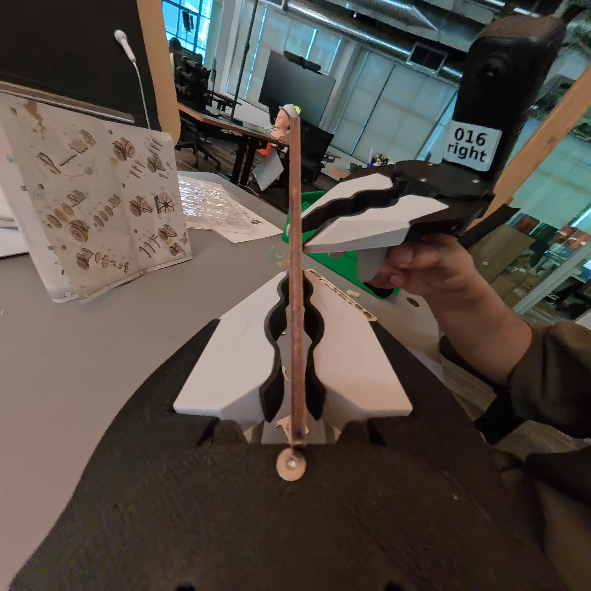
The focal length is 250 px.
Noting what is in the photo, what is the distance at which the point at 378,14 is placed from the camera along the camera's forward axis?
13.156ft

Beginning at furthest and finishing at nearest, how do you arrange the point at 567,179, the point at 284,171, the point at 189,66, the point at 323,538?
1. the point at 567,179
2. the point at 284,171
3. the point at 189,66
4. the point at 323,538

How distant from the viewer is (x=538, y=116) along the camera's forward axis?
4.30m

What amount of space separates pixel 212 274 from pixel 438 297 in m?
0.30

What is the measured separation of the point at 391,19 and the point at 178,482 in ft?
20.21

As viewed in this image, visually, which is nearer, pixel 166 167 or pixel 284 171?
pixel 166 167

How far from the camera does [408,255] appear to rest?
0.626 feet

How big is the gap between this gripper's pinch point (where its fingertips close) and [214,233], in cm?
37.3

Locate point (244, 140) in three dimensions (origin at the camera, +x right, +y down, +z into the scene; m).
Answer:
(-0.529, -1.598, 2.561)

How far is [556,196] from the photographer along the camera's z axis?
474.6cm

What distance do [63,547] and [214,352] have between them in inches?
1.86

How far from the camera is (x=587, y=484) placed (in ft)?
0.75

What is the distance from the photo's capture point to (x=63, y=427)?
17.3 centimetres

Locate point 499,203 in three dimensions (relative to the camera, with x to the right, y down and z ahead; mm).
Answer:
(1851, -838, 2247)

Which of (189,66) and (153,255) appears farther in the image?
(189,66)

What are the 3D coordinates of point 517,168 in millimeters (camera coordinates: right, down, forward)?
(1894, -1080, 2114)

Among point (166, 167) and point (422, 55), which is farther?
point (422, 55)

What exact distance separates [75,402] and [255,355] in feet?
0.64

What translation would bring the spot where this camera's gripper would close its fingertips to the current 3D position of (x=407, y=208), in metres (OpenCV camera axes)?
(0.072, -0.042, 0.007)

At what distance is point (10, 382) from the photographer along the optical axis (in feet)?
0.59

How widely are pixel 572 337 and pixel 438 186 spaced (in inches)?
10.18

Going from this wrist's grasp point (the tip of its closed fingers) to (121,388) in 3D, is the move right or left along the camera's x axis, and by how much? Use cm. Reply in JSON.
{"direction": "left", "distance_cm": 14.5}

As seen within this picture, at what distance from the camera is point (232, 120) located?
2.44 metres

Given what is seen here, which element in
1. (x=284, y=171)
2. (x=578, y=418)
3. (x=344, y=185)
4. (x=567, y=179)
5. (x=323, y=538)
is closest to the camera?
(x=323, y=538)

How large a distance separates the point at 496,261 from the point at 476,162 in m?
4.58

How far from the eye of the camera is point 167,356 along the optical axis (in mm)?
245

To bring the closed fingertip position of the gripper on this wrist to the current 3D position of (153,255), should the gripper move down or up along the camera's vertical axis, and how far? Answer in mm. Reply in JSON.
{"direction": "up", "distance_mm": 38}
